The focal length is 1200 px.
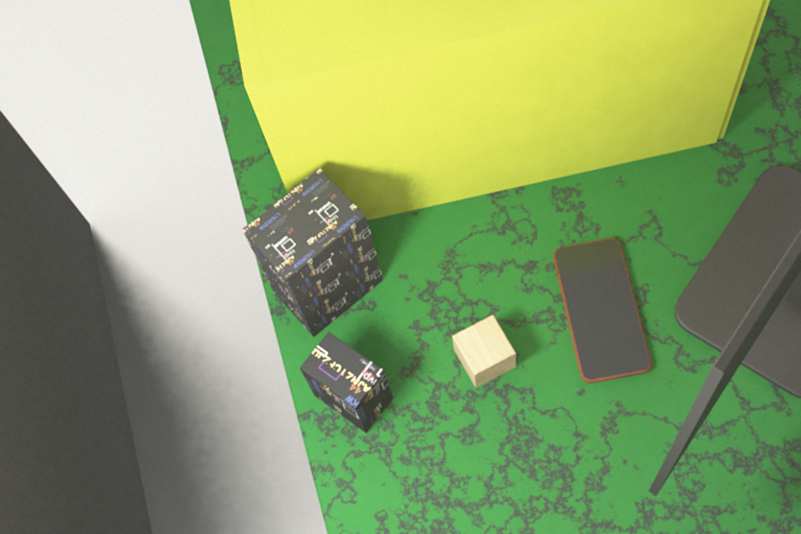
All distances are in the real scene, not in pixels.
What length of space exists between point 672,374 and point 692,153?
25.3 centimetres

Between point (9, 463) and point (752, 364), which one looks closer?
point (752, 364)

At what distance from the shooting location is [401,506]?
1187 mm

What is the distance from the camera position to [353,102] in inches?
42.50

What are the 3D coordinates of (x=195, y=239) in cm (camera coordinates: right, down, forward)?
(-35.2, -4.8, 206.0)

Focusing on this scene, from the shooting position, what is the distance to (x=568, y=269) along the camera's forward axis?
1.258 metres

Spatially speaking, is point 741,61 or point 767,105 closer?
point 741,61

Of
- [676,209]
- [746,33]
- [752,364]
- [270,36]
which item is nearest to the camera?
[270,36]

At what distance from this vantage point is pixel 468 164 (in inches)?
48.71

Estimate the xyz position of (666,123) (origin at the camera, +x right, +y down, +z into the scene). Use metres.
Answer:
(0.275, -0.149, 1.242)

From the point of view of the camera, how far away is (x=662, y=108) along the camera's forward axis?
3.969 ft

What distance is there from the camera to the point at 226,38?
1414 mm

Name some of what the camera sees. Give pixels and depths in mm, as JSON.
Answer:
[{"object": "phone", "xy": [602, 310], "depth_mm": 1238}, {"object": "cube", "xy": [484, 350], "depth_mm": 1192}]

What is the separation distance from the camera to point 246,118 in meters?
1.370

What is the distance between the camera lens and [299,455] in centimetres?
189.9

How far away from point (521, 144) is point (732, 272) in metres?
0.257

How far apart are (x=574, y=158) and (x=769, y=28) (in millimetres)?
291

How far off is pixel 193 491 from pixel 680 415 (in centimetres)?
94.4
